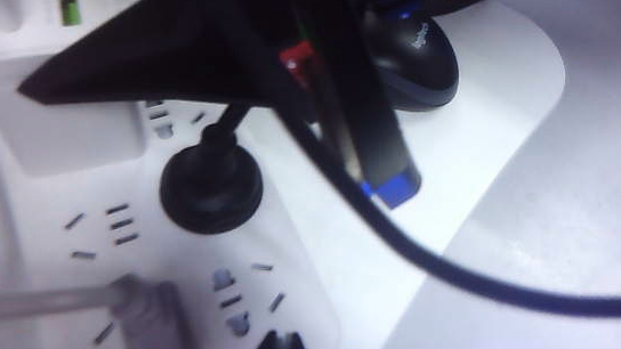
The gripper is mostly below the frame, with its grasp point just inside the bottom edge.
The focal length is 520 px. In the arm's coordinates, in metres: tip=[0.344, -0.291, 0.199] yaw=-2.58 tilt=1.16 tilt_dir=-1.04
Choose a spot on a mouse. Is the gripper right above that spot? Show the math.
Mouse: pixel (413, 57)
Going straight down, the gripper lands: below the image
Offset right in the image ≈ 0.053 m
Offset up in the image ≈ 0.155 m
Image right, in the arm's axes = (cos(yaw), sin(yaw)) = (cos(-2.58), sin(-2.58)) = (-0.846, -0.533)
Image up, in the arm's axes = (-sin(yaw), cos(yaw)) = (0.533, -0.846)
Move = offset right × image right + offset up × image up = 0.053 × (-0.846, -0.533) + 0.155 × (0.533, -0.846) = (0.038, -0.159) m
New position = tip + move = (0.344, -0.291) + (0.038, -0.159) = (0.382, -0.450) m
Distance to move = √(0.038² + (-0.159)²) = 0.163 m
Lined up (within 0.02 m)? 0.163 ≥ 0.02, so no
